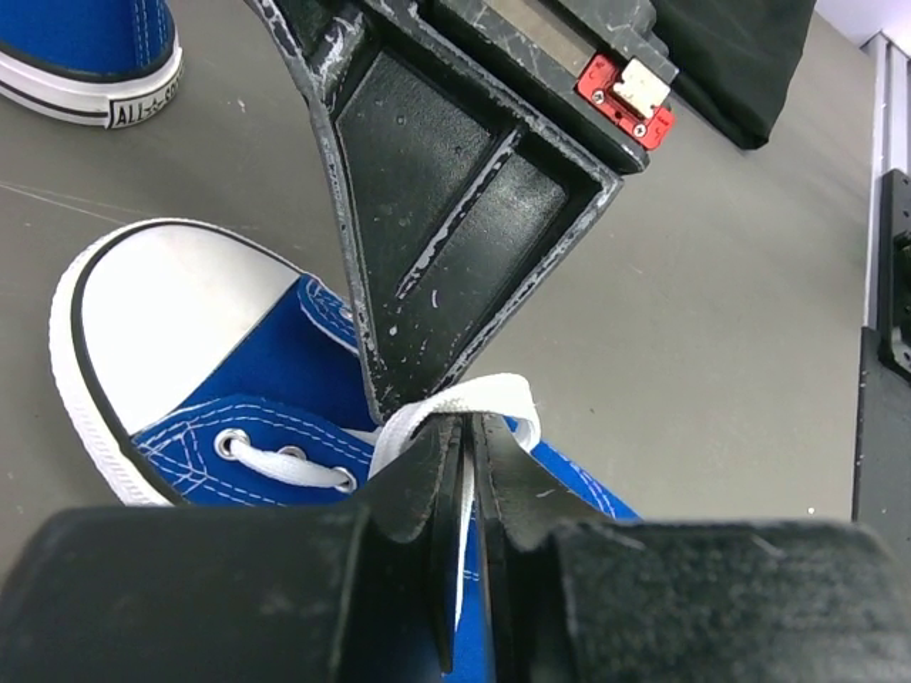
Input: Hey, the gripper's getting a bit close to the small blue canvas sneaker @ 207,369 — which way should it scoot sideways to back off?
Output: right
Input: Would a person carrying the black cloth @ 735,49 over to the shoe @ 93,63 have to move it toward the right or the left side of the photo?
Output: left
Input: Is the black cloth @ 735,49 farther from or closer to the camera than the shoe @ 93,63? State which.
Output: farther
Input: The small blue canvas sneaker @ 207,369 stays where it is. Does the shoe @ 93,63 need to move up or down in the image to get there?
Output: down
